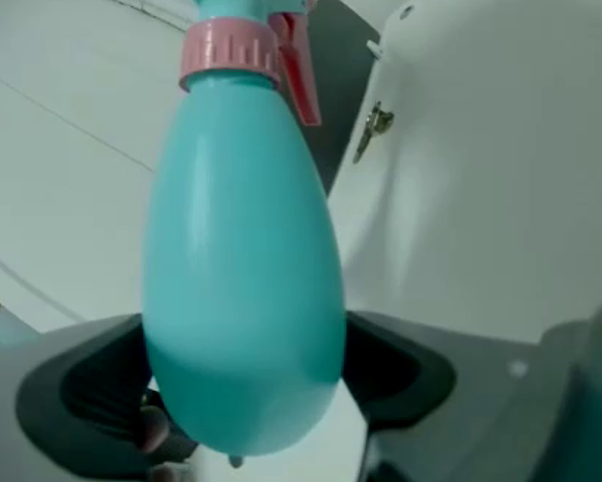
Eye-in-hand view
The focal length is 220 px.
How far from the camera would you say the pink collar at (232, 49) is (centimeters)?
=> 6 centimeters
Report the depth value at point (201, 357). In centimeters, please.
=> 6 centimeters
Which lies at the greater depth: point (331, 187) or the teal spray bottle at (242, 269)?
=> point (331, 187)
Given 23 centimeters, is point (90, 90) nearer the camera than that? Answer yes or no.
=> no
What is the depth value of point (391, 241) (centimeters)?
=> 31 centimeters
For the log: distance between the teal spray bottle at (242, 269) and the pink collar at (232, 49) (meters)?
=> 0.07 meters
